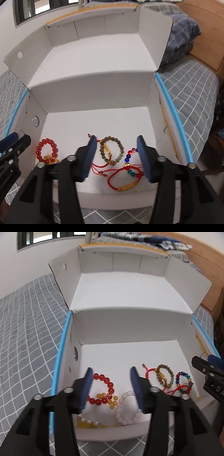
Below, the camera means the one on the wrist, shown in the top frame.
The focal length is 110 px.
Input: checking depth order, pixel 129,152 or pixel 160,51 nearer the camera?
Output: pixel 160,51
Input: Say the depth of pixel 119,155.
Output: 219 millimeters
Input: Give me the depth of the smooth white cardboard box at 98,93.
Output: 251 millimeters
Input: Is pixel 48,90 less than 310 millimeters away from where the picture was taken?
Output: yes
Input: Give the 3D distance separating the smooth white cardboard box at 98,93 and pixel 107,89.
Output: 24 millimeters
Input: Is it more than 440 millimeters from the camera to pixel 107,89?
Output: no
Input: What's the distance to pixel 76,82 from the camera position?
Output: 222 millimeters
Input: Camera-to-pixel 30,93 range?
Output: 229 millimeters
